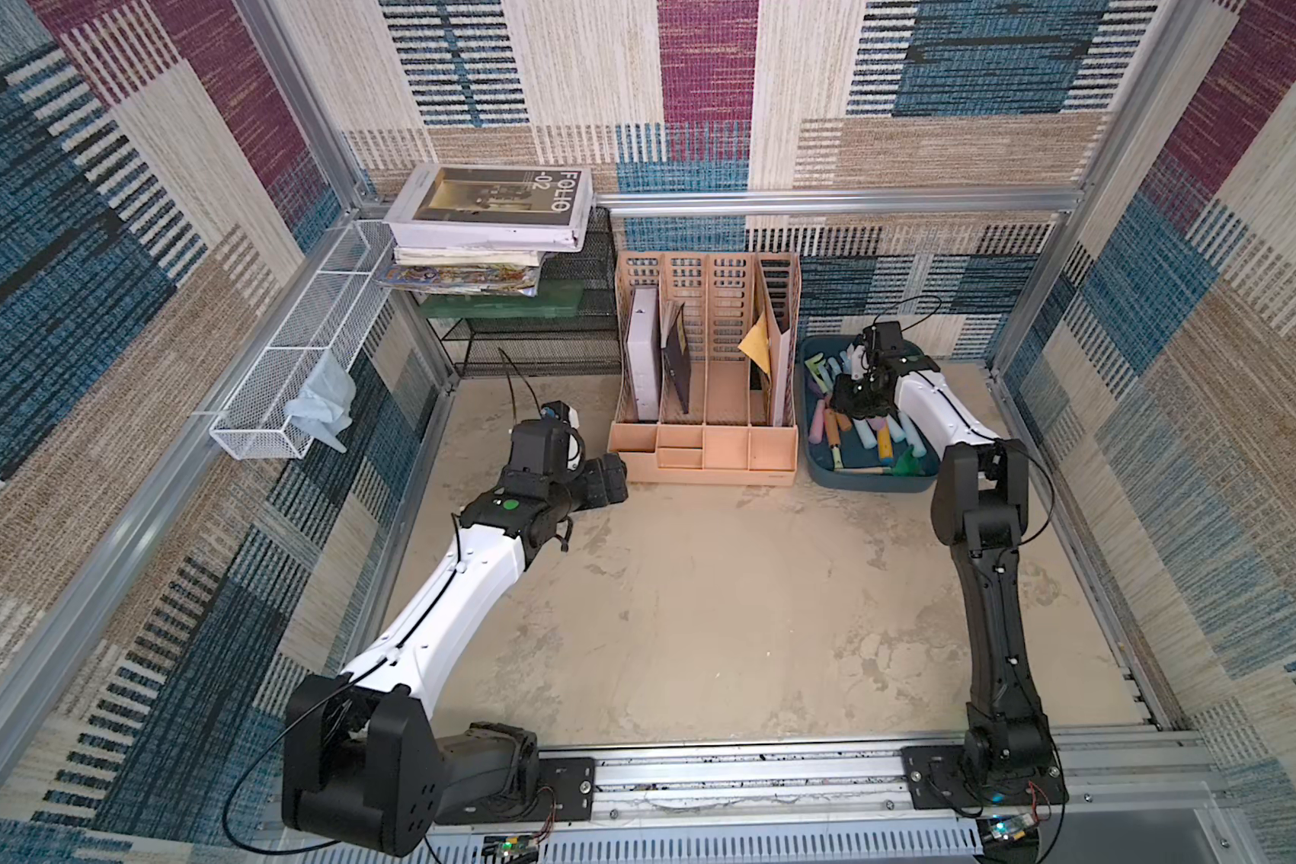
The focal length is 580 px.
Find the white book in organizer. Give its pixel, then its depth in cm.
(644, 340), 98.4 cm
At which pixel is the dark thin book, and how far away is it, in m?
(678, 350), 1.141 m
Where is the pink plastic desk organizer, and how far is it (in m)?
(709, 350), 1.221 m
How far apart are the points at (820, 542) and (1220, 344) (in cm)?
59.6
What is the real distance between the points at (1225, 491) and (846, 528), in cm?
50.2
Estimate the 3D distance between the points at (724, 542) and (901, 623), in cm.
30.3
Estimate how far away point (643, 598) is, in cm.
91.2
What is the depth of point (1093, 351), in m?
0.982
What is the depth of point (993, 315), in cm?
118.6
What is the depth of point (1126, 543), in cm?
91.7
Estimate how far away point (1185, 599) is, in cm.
80.7
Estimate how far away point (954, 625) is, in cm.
89.0
